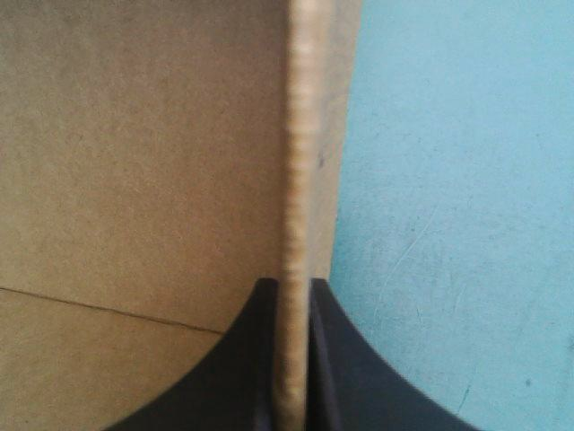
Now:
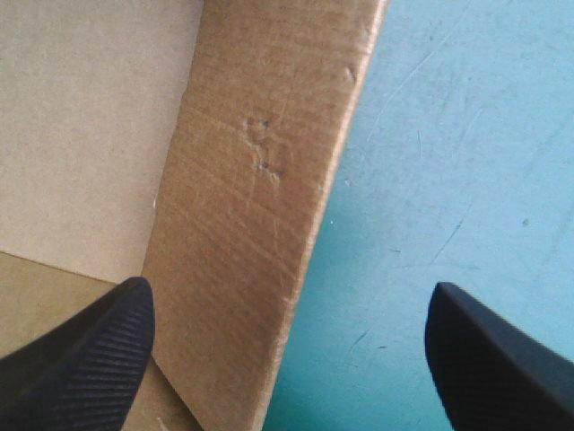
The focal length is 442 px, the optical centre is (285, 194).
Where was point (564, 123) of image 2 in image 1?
[539, 290]
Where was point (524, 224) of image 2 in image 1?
[527, 383]
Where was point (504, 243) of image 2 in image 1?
[513, 405]
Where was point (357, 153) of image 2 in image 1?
[367, 328]
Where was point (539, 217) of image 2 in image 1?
[539, 377]
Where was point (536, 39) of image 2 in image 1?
[498, 224]
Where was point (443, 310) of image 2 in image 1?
on the gripper
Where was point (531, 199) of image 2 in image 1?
[528, 360]
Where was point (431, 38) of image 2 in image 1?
[413, 229]
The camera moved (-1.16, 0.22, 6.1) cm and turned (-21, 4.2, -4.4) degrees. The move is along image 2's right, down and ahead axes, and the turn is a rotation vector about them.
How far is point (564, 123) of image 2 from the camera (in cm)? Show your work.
Match in image 1: (539, 290)
Lens distortion: small
Corrected for the turn = (539, 290) rotated by (21, -4.2, 4.4) degrees = (492, 143)
Disparity in x = 492 − 564 = -72 px
Pixels from centre = 492 − 285 = 207 px
Depth = (focal length × move right − pixels from centre × move ahead) / disparity = (442 × (-1.16) − 207 × 6.1) / (-72) = (-512.72 − 1262.7) / (-72) = -1775.42 / (-72) = 24.7 cm
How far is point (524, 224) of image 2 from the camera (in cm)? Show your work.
Match in image 1: (527, 383)
Lens distortion: small
Corrected for the turn = (527, 383) rotated by (21, -4.2, 4.4) degrees = (461, 222)
Disparity in x = 461 − 524 = -63 px
Pixels from centre = 461 − 285 = 176 px
Depth = (focal length × move right − pixels from centre × move ahead) / disparity = (442 × (-1.16) − 176 × 6.1) / (-63) = (-512.72 − 1073.6) / (-63) = -1586.32 / (-63) = 25.2 cm
